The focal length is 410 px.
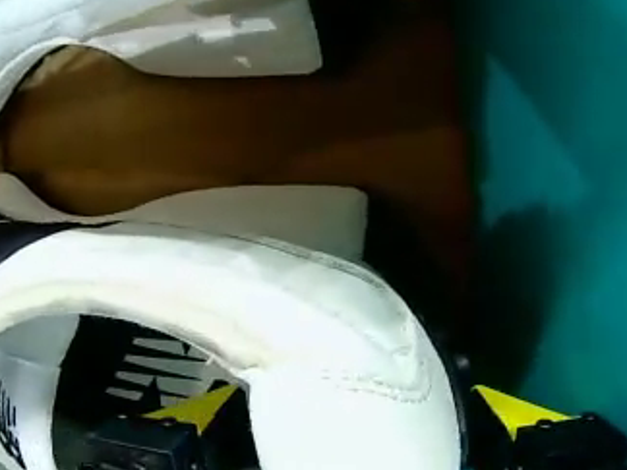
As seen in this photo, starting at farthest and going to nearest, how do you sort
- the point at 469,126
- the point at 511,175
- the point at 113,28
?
the point at 469,126 > the point at 511,175 > the point at 113,28

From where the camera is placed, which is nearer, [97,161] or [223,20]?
[223,20]

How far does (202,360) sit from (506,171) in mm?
109

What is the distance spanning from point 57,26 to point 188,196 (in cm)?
8.3

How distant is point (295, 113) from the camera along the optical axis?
146 mm

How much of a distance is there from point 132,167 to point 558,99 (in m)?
0.149

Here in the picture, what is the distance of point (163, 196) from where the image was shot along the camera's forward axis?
0.499ft

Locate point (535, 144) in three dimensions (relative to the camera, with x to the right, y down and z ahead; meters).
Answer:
(0.057, -0.024, 0.093)

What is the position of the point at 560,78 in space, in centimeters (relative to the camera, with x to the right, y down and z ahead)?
(5.6, -3.7, 7.6)

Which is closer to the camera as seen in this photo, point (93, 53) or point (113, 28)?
point (113, 28)

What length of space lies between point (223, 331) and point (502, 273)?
9.7 cm

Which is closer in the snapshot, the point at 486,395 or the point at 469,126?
the point at 486,395

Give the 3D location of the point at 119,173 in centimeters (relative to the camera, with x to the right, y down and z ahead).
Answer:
(-8.0, -2.5, 15.2)

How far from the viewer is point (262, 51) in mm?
124

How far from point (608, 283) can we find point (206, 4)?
0.375 ft

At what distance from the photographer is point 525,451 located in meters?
0.065

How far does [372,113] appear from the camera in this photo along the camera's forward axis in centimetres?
14.4

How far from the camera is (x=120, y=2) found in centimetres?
7.3

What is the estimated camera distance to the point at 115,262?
6.9 cm

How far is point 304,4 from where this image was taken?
10.7 centimetres

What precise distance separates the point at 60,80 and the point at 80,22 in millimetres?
94

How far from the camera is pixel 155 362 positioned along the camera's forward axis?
11.6 cm

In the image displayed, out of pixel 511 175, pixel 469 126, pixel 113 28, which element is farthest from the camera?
pixel 469 126
